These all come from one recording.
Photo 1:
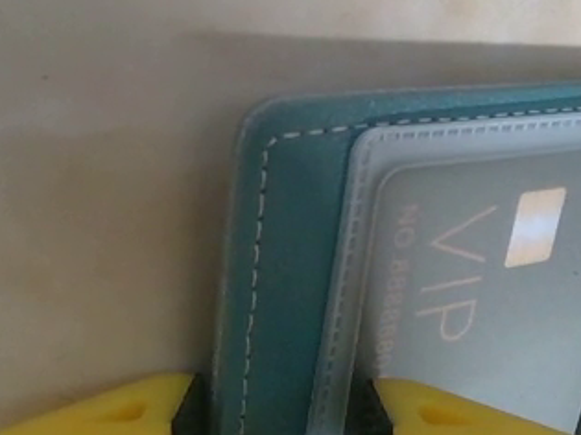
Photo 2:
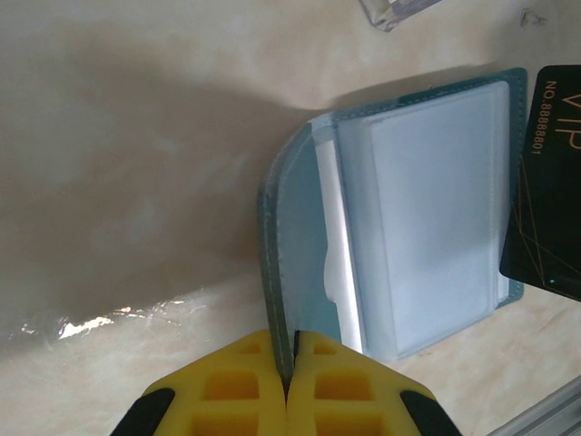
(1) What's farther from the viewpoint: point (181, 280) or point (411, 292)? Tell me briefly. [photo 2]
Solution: Farther: point (411, 292)
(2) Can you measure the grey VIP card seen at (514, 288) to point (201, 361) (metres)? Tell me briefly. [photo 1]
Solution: Approximately 0.043 m.
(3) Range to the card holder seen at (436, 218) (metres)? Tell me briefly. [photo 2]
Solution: Estimated at 0.128 m.
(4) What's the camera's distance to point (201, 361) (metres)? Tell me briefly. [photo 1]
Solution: That's 0.094 m.
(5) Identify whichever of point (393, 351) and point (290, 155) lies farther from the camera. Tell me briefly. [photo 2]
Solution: I'd go with point (393, 351).
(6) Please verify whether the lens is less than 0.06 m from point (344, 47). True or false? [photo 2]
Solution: false
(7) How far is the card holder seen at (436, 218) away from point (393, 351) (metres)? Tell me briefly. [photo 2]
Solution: Approximately 0.055 m.
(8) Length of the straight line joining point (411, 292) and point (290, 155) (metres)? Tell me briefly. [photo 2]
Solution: About 0.070 m apart.
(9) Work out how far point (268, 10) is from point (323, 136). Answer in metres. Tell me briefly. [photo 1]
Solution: approx 0.015 m
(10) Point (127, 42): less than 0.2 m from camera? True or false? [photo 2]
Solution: true
